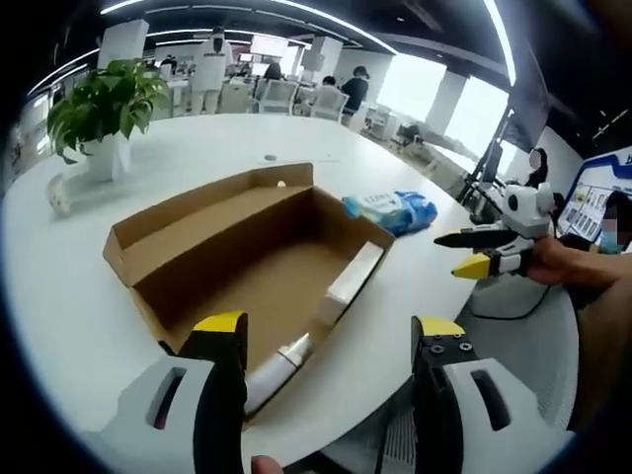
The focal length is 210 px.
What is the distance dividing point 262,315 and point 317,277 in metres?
0.103

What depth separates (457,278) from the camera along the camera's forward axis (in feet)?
1.310

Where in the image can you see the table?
(59, 286)

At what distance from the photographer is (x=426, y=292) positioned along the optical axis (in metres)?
0.345

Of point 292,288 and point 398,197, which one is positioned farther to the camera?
point 398,197

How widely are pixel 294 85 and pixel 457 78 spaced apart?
4114 millimetres

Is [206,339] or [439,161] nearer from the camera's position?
[206,339]

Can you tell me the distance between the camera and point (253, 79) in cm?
250.4

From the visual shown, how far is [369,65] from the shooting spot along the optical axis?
4700 millimetres

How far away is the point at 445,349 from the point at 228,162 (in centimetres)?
56.9

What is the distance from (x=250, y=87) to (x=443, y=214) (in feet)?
10.070

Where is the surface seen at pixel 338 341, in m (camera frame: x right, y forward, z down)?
(0.017, 0.241, 0.143)

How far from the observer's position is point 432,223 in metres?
0.552

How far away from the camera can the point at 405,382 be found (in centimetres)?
21.0

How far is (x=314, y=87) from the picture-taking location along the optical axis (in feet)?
10.457

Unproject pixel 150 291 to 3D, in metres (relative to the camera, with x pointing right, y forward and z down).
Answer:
(-0.168, 0.143, 0.060)

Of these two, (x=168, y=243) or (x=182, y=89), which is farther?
(x=182, y=89)

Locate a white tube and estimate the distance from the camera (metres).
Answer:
(281, 367), 0.173 metres

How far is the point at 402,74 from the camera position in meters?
4.250
